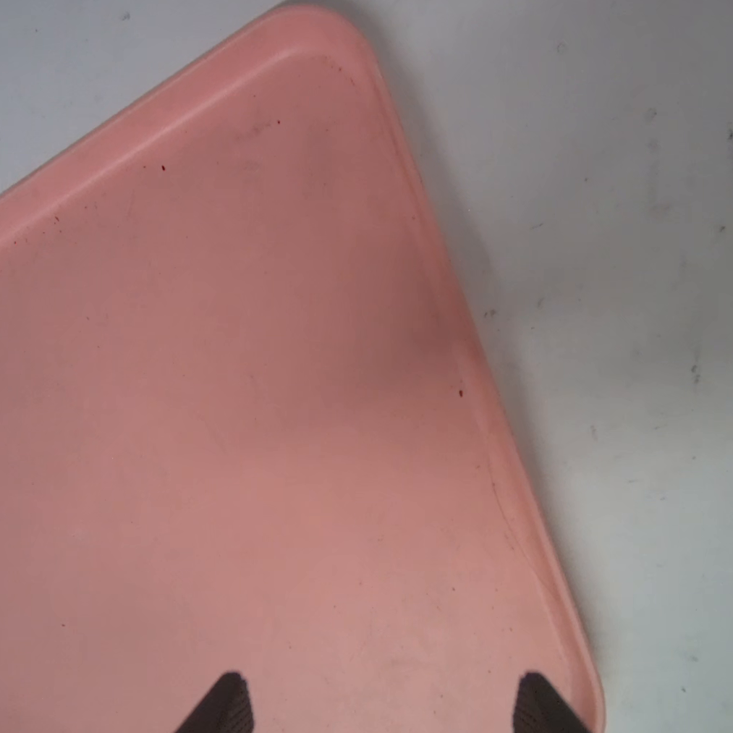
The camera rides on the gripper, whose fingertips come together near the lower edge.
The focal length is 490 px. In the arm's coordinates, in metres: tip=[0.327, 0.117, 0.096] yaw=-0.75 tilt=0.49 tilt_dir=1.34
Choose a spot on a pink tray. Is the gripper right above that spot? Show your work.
Pink tray: pixel (136, 414)
Where the gripper would land: (442, 559)
Gap right in the picture: about -0.130 m
Gap up in the picture: about 0.048 m
Picture right, in the arm's axes = (cos(yaw), sin(yaw)) = (cos(-0.75), sin(-0.75)) = (0.732, -0.682)
Picture up, in the arm's axes = (-sin(yaw), cos(yaw)) = (0.682, 0.732)
Move = gap right * picture right + gap up * picture up = -0.130 * (0.732, -0.682) + 0.048 * (0.682, 0.732) = (-0.062, 0.124) m
Target = tip + move = (0.327, 0.117) + (-0.062, 0.124) = (0.265, 0.241) m
Length of the move = sqrt((-0.062)^2 + 0.124^2) = 0.139 m
Lined up (within 0.02 m)? 0.139 >= 0.02, so no
